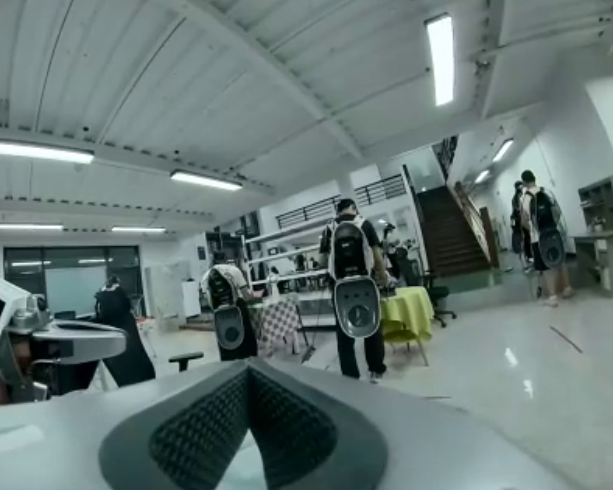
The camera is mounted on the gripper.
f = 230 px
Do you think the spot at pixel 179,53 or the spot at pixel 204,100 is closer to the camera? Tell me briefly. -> It looks like the spot at pixel 179,53 is nearer.
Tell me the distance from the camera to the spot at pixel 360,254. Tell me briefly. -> It's roughly 1.9 metres from the lens.
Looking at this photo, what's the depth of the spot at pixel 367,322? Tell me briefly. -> 1.8 metres or so.
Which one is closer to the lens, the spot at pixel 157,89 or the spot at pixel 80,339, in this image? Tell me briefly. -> Should be the spot at pixel 80,339.
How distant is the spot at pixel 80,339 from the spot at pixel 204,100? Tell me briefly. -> That's roughly 2.5 metres.
